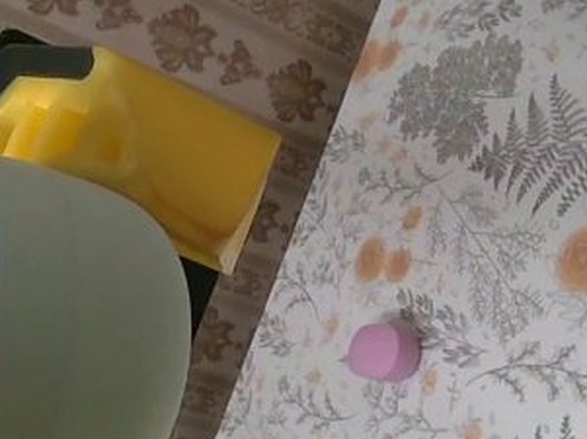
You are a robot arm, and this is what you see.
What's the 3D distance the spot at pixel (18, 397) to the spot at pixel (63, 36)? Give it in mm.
About 691 mm, straight-line.
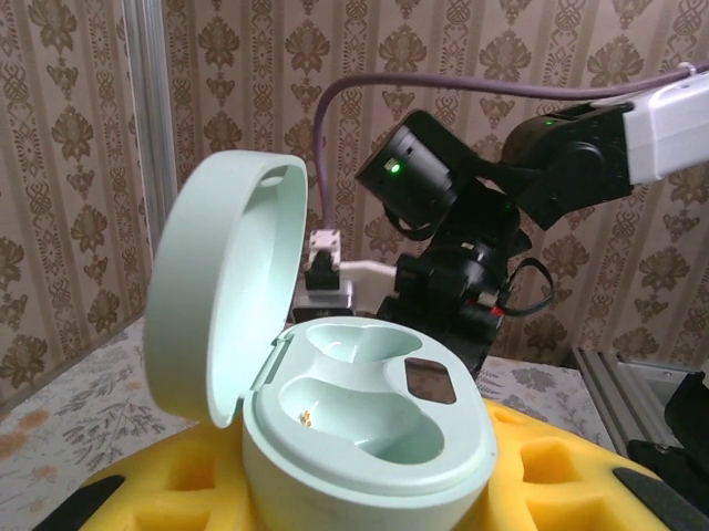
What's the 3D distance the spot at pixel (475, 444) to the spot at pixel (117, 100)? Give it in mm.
About 754 mm, straight-line.
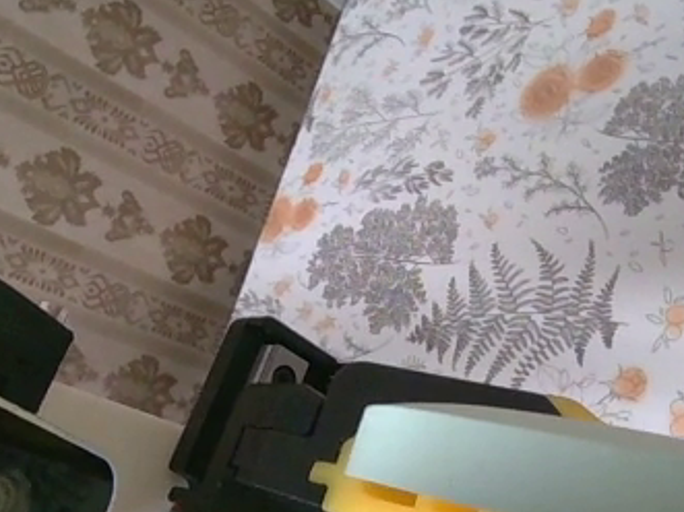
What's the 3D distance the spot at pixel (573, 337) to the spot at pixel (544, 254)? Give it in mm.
About 62 mm, straight-line.
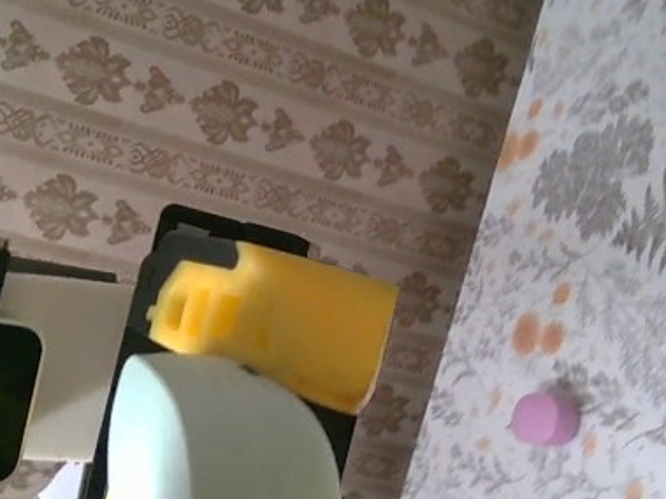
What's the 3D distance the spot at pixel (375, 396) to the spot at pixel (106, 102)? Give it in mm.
About 446 mm, straight-line.
